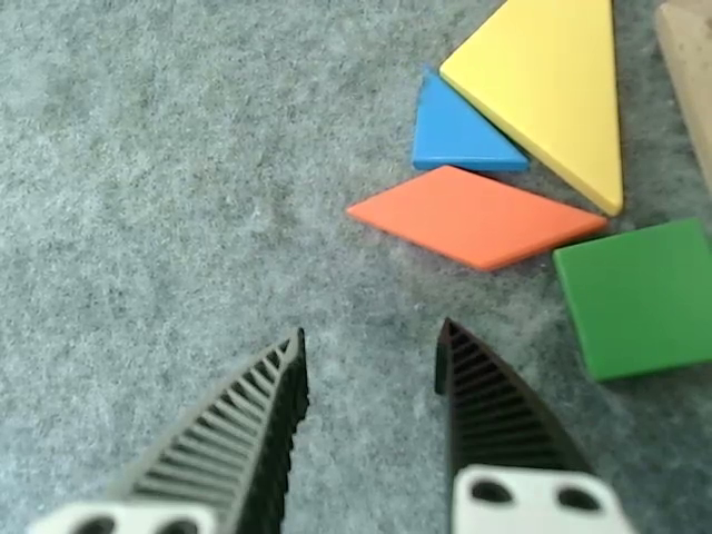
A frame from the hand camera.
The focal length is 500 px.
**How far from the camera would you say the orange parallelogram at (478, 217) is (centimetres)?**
Roughly 13.5 cm.

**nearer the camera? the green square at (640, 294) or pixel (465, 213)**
I'd say the green square at (640, 294).

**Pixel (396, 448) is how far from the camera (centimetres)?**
14.4 cm, roughly.

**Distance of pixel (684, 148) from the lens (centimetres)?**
Somewhere near 13.1 cm.

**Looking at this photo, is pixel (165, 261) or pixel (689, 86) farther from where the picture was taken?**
pixel (165, 261)

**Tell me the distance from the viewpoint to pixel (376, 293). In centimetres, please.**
I'd say 15.3 cm.

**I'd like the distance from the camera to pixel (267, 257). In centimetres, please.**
Estimated at 16.7 cm.

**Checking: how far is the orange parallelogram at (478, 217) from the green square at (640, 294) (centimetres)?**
The distance is about 4.2 cm.

